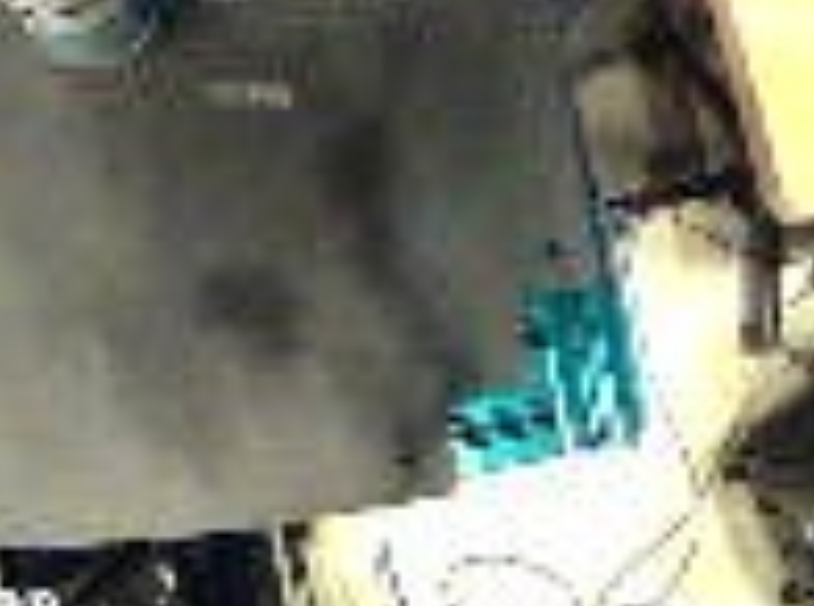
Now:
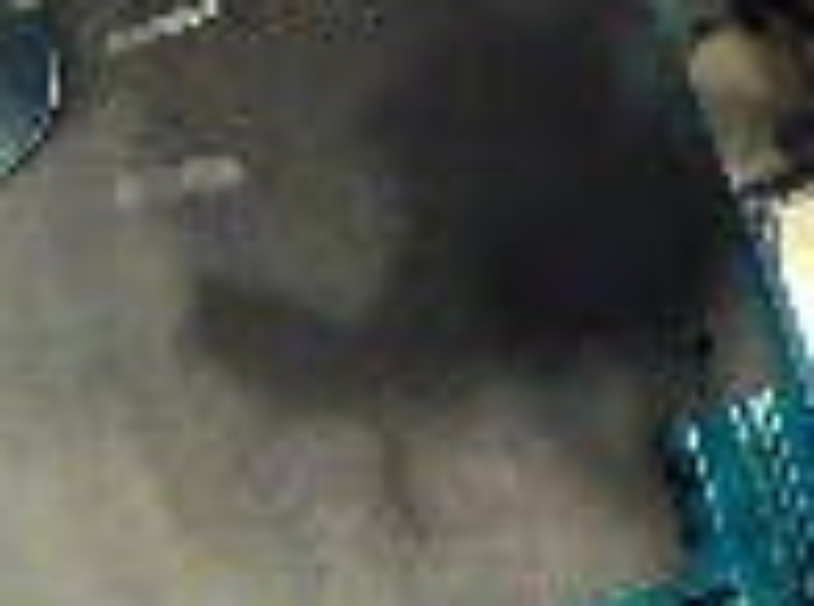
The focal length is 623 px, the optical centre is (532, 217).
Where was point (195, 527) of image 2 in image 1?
[203, 336]
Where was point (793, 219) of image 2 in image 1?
[649, 234]
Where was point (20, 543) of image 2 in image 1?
[54, 345]
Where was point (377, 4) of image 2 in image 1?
[376, 13]
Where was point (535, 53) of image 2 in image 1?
[472, 66]
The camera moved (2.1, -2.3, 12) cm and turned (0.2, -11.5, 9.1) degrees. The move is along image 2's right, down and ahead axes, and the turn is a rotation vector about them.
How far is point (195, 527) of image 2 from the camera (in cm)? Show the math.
In image 1: (203, 336)
Lens distortion: too large to triangulate
Depth ≈ 16.9 cm
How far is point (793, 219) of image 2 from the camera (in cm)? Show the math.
In image 1: (649, 234)
Lens distortion: too large to triangulate
Depth ≈ 99.5 cm
